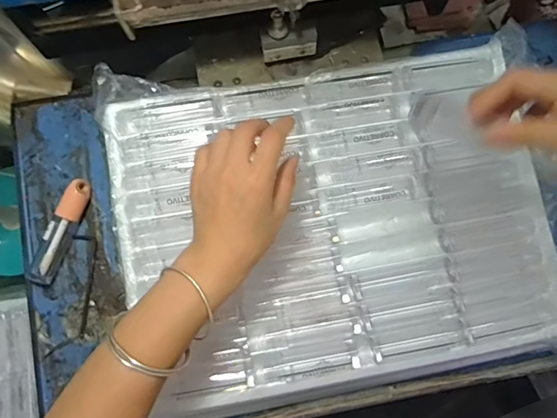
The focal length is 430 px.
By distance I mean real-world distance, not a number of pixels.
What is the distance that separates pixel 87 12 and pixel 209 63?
0.122 m

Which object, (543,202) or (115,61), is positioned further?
(115,61)

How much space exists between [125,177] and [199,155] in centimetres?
12.5

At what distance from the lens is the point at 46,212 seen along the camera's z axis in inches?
18.81

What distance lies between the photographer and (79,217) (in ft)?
1.523

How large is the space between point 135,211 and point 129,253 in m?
0.041

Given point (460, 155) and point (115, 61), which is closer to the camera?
point (460, 155)

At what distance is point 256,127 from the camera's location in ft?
1.090

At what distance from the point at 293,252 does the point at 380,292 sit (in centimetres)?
9.3

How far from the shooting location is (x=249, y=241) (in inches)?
12.34

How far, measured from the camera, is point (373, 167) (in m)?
0.419

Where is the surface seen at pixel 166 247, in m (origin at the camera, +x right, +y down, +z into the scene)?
(-0.108, 0.037, 0.413)

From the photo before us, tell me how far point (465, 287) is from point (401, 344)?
0.274 feet

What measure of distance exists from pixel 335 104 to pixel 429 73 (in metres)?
0.109

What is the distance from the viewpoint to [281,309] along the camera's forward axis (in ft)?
1.337

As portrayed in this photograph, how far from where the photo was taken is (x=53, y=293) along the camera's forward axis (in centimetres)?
46.4

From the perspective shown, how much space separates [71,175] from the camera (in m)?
0.486

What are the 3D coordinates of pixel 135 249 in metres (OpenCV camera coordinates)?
(-0.137, 0.038, 0.412)

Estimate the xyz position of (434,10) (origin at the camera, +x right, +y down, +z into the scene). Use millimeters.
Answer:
(172, -218, 467)

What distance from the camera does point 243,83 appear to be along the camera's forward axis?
454 mm
